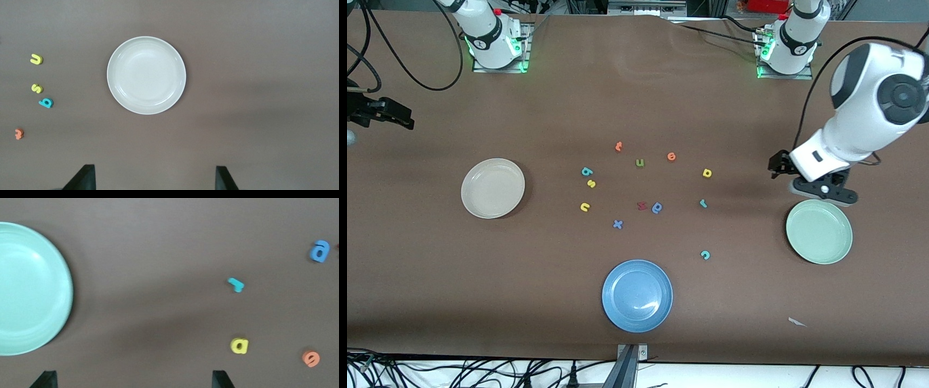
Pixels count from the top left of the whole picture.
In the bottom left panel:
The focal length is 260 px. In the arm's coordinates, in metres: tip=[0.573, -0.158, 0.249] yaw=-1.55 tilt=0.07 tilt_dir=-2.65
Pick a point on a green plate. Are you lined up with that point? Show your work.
Green plate: pixel (2, 288)
Going straight down, the gripper lands at: (140, 293)
Gap right in the picture ≈ -0.209 m
Gap up in the picture ≈ 0.016 m
Picture right, in the arm's axes = (cos(yaw), sin(yaw)) = (cos(-1.55), sin(-1.55)) = (0.021, -1.000)
Picture up, in the arm's axes = (-sin(yaw), cos(yaw)) = (1.000, 0.021)
Move = gap right × picture right + gap up × picture up = -0.209 × (0.021, -1.000) + 0.016 × (1.000, 0.021) = (0.012, 0.209) m
Target = tip + move = (0.573, -0.158) + (0.012, 0.209) = (0.585, 0.051) m
Length of the move = √(0.012² + 0.209²) = 0.209 m
Lined up (within 0.02 m)? 0.209 ≥ 0.02, so no
